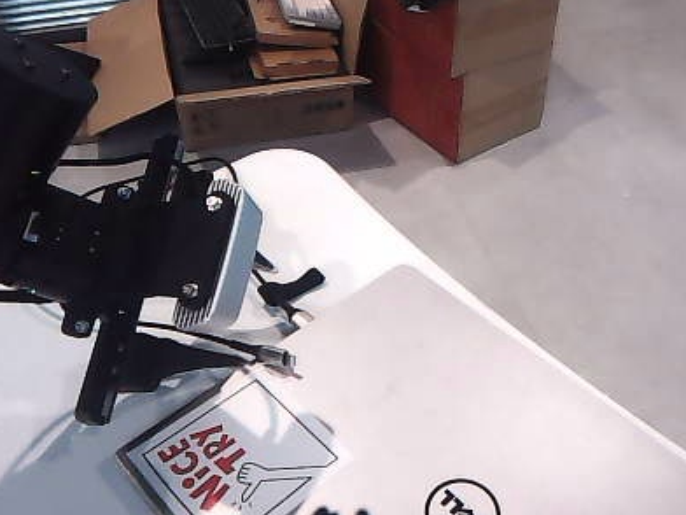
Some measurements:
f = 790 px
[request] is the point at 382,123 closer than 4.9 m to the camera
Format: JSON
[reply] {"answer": true}
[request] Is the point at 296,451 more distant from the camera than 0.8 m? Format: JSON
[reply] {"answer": false}
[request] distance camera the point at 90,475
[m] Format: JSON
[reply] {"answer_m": 0.47}
